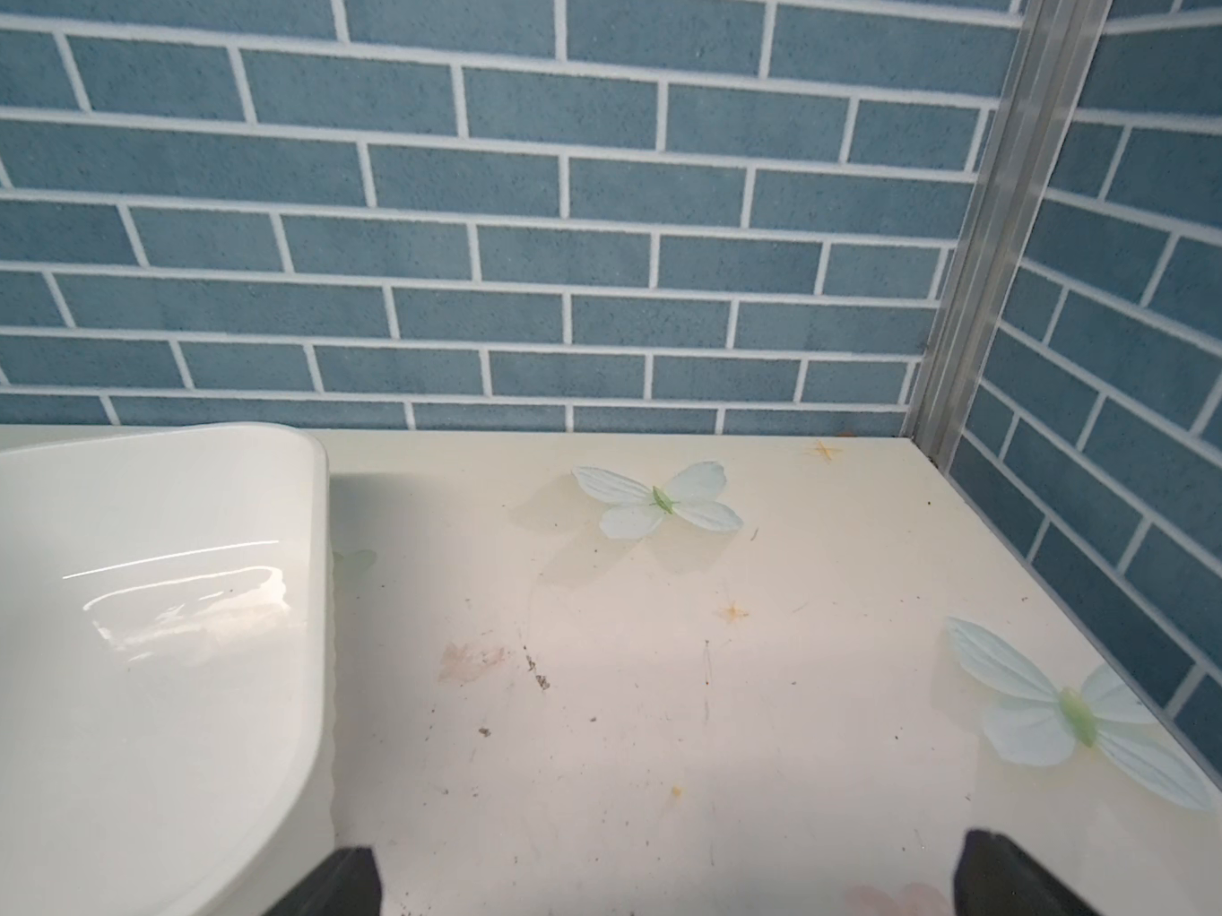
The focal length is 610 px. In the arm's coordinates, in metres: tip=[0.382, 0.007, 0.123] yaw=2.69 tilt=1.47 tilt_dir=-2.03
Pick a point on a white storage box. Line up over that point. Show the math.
White storage box: pixel (18, 660)
Spot straight below the gripper: below the picture
Error right in the picture ≈ -0.274 m
Error up in the picture ≈ 0.137 m
Picture right, in the arm's axes = (cos(yaw), sin(yaw)) = (cos(2.69), sin(2.69)) = (-0.900, 0.436)
Picture up, in the arm's axes = (-sin(yaw), cos(yaw)) = (-0.436, -0.900)
Move = error right × picture right + error up × picture up = -0.274 × (-0.900, 0.436) + 0.137 × (-0.436, -0.900) = (0.187, -0.243) m
New position = tip + move = (0.382, 0.007) + (0.187, -0.243) = (0.569, -0.236) m
Distance to move = √(0.187² + (-0.243)²) = 0.307 m
Lined up before the move (within 0.02 m)? 0.307 ≥ 0.02, so no
